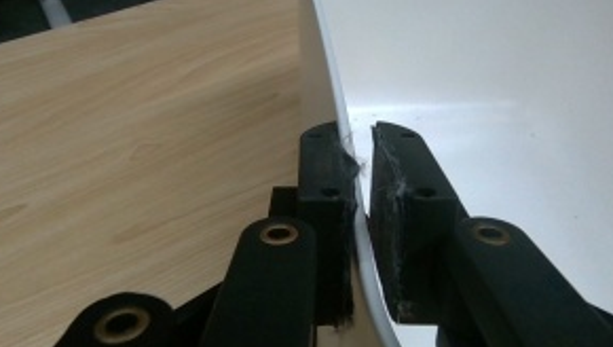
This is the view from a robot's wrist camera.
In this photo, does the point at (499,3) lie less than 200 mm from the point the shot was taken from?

nope

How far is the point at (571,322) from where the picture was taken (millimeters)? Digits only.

57

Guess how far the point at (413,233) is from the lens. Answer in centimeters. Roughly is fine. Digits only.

8

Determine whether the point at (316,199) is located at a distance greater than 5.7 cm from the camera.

yep

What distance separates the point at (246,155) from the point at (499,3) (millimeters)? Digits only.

188

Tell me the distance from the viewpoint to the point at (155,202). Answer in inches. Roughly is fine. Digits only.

11

